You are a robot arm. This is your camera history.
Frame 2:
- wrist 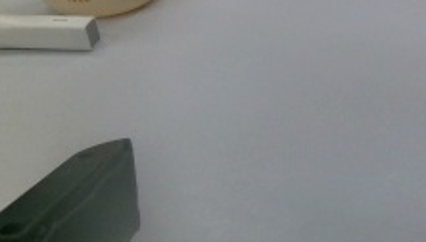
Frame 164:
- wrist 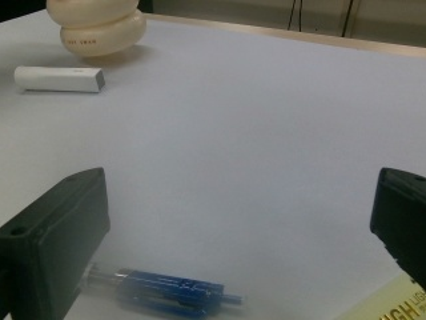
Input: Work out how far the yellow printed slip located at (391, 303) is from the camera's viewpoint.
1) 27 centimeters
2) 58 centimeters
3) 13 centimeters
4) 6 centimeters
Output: 3
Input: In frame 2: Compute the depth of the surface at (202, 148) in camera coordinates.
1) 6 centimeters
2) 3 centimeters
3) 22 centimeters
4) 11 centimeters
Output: 3
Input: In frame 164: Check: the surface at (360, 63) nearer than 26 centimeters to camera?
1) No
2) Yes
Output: 1
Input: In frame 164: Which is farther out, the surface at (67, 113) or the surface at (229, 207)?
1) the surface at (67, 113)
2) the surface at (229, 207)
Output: 1
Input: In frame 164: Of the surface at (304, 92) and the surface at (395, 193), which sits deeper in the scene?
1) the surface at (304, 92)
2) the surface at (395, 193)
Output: 1
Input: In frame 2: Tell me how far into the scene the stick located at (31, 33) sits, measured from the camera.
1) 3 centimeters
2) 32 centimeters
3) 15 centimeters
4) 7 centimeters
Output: 2
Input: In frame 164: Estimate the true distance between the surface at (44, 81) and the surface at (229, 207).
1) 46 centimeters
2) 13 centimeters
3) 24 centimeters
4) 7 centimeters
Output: 3
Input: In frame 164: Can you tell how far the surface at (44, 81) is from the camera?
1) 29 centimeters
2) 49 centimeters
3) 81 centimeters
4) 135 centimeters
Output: 1
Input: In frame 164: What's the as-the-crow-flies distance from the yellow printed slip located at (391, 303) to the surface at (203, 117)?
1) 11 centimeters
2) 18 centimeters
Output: 2
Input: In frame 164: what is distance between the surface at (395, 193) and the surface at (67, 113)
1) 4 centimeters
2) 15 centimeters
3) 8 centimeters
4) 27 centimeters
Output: 4
